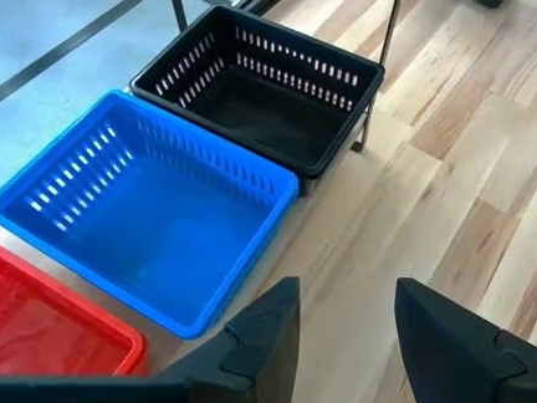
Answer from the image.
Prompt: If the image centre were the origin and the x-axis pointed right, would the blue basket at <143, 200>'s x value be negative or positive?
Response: negative

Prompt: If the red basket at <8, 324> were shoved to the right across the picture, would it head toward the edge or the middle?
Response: the middle

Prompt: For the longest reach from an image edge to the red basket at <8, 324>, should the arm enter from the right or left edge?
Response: right

